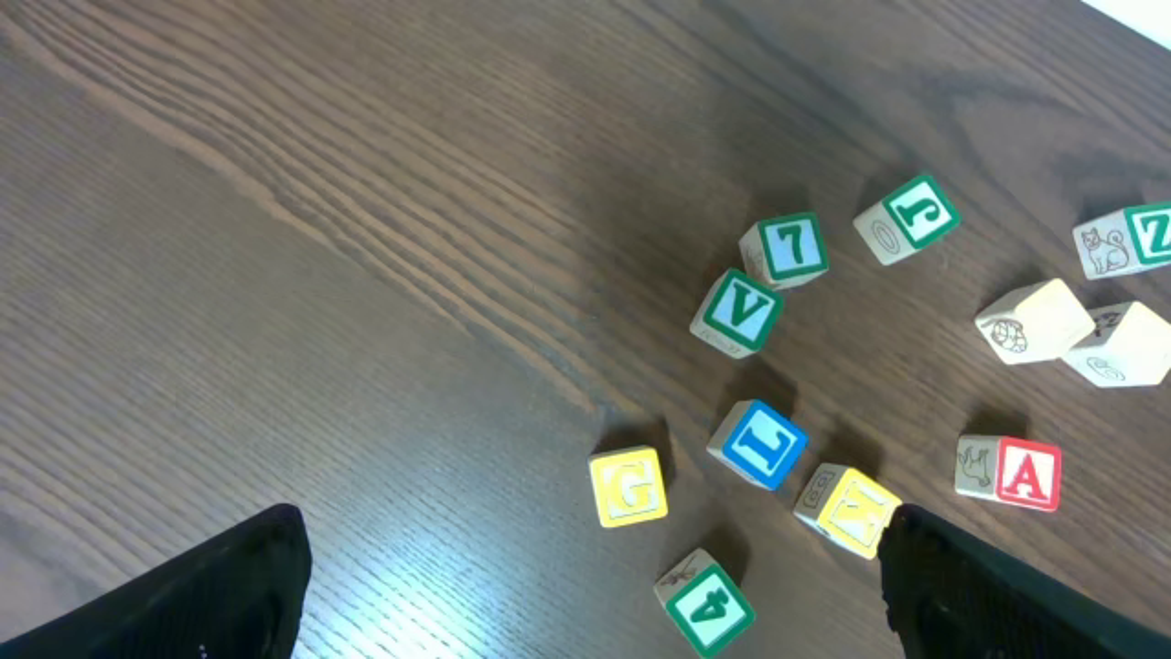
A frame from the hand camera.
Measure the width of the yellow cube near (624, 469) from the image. That'd be about 3.1 cm.
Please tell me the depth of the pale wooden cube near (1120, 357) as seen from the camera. Close to 28.0 cm.
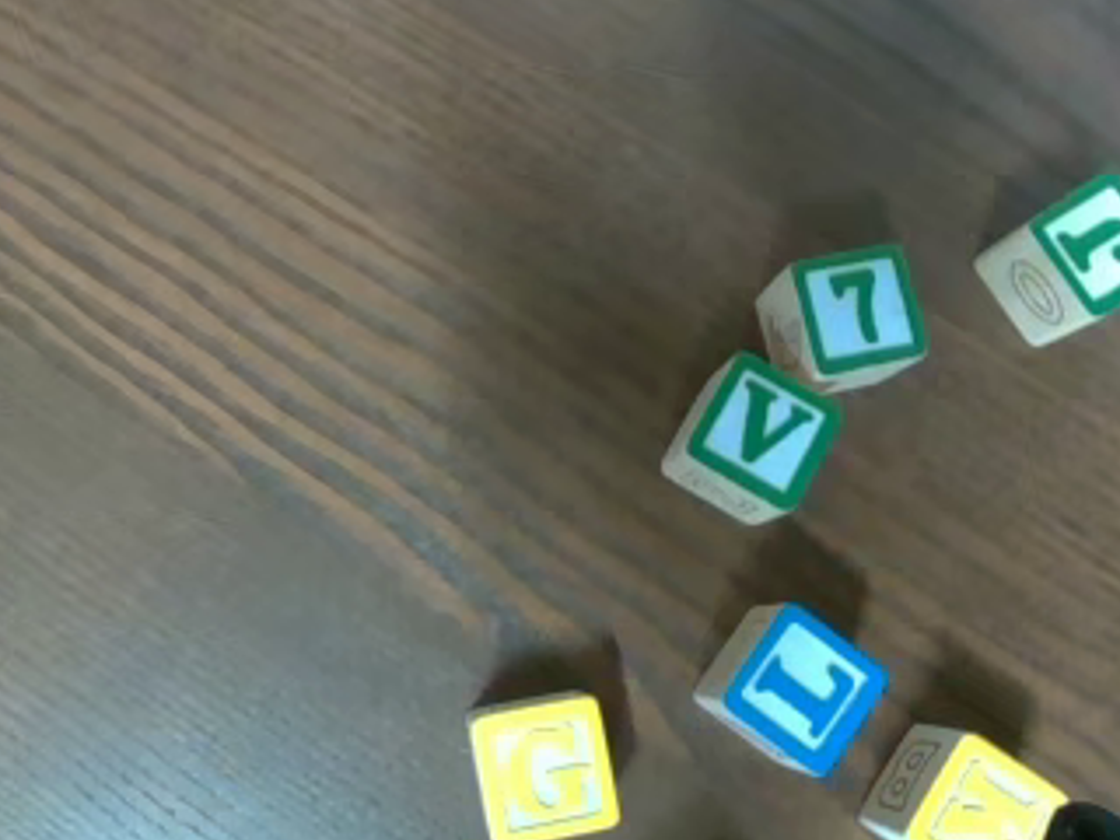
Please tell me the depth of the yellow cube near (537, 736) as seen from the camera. Close to 26.3 cm.
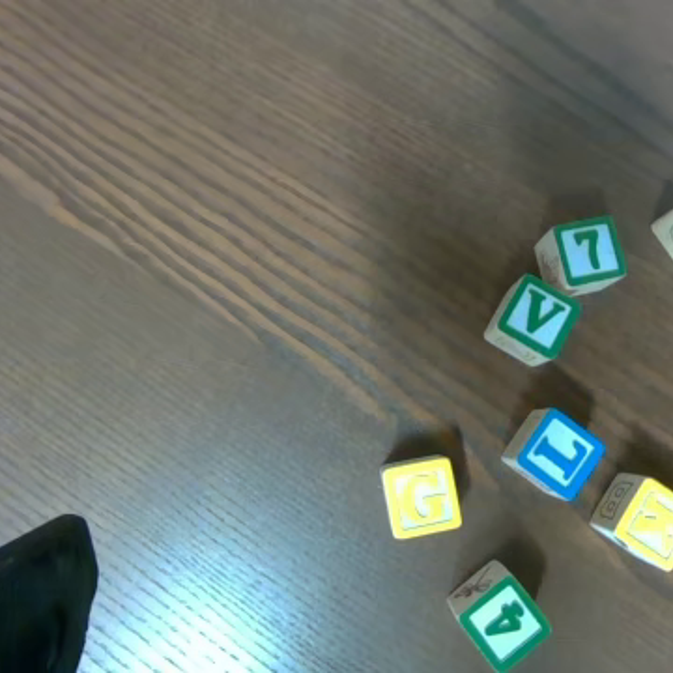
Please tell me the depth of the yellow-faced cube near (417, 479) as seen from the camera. Close to 26.3 cm.
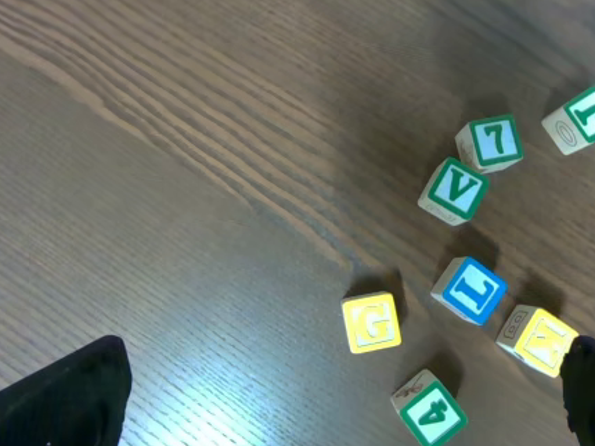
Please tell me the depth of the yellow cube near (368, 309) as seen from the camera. Close to 26.3 cm.
